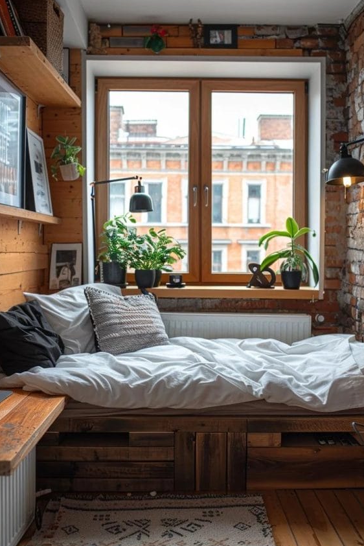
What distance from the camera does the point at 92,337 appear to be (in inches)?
126

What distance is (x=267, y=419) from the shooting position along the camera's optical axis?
2.58 metres

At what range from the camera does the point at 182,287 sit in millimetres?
3874

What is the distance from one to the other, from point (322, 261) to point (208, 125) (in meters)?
1.30

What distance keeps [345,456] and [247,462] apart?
1.55 ft

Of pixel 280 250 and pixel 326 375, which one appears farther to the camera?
pixel 280 250

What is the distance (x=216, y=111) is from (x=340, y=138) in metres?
0.94

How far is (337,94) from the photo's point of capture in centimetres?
388

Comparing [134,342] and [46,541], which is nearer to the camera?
[46,541]

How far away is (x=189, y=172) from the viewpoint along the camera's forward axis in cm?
413

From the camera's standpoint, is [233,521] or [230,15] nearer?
[233,521]

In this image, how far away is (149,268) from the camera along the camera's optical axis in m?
3.77

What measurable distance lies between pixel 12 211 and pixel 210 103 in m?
1.97

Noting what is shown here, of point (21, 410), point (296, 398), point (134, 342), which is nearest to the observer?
point (21, 410)

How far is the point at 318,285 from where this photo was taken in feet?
12.8

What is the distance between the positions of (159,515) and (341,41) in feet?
10.7

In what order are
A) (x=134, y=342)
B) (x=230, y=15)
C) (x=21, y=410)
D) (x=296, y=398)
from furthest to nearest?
(x=230, y=15) > (x=134, y=342) > (x=296, y=398) > (x=21, y=410)

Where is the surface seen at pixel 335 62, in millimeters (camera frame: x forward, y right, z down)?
(3883, 1069, -1461)

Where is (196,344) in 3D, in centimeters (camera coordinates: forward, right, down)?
(326, 9, 42)

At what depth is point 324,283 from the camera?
3.90 meters

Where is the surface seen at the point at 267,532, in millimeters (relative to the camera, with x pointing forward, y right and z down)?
(2225, 345, 1053)

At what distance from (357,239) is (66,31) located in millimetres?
2278

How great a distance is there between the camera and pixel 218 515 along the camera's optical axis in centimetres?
237
